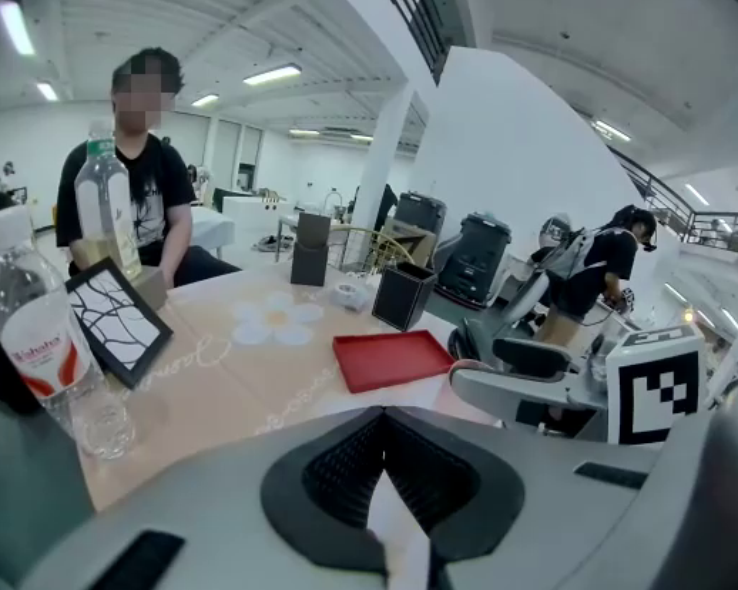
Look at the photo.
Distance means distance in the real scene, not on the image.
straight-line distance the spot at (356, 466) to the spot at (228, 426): 0.19 m
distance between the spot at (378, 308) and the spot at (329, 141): 5.81 m
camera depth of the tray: 0.34 m
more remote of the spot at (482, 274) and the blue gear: not in view
